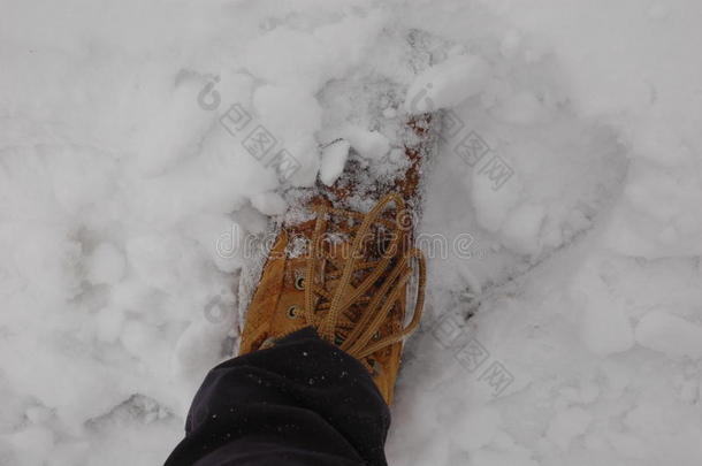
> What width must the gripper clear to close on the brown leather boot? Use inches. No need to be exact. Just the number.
4
